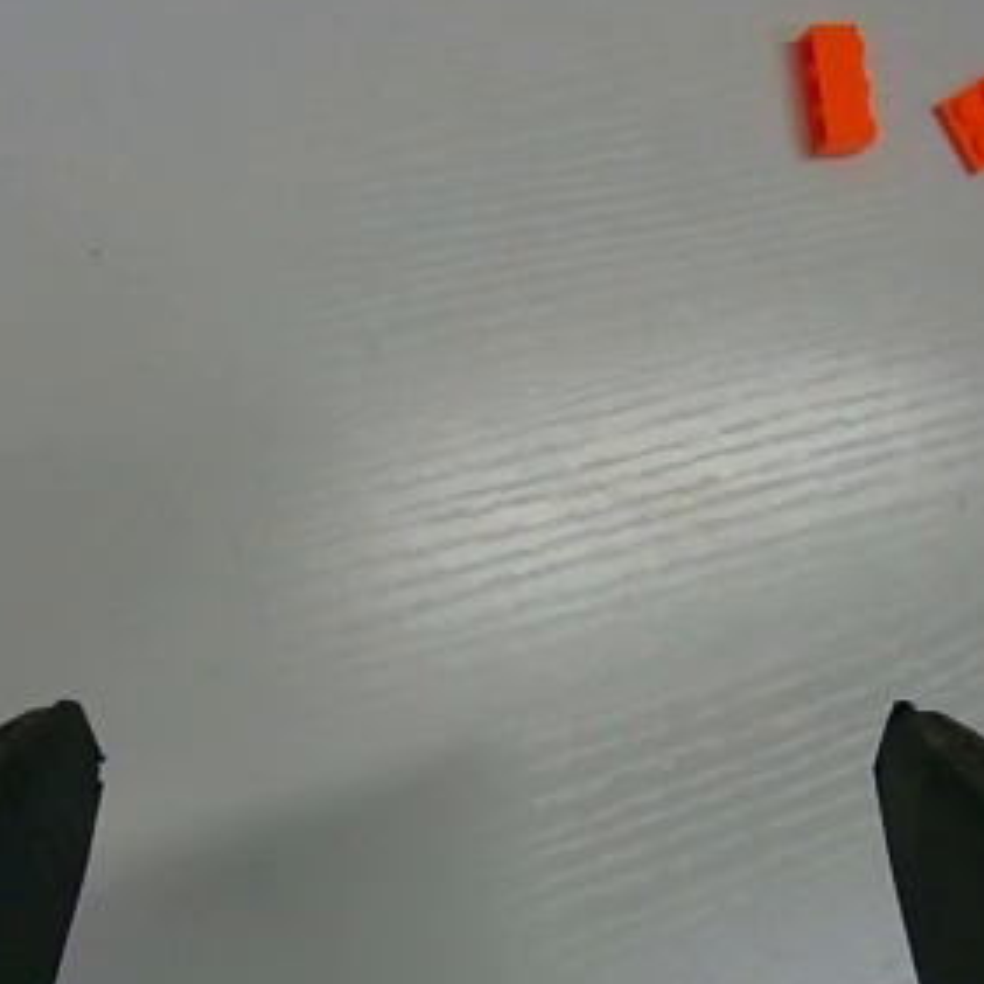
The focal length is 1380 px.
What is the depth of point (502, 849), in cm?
24.4
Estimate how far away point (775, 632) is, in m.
0.260
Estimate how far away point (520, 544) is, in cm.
24.8
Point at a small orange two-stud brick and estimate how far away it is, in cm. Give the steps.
Location: (835, 85)
Opposite edges: (830, 24), (844, 153)
Span in pixels = √((844 − 830)² + (153 − 24)²) = 130 px
Actual span ≈ 2.5 cm
Distance from the camera = focal length × actual span ÷ span in pixels = 1380 × 2.5 ÷ 130 = 26.5 cm
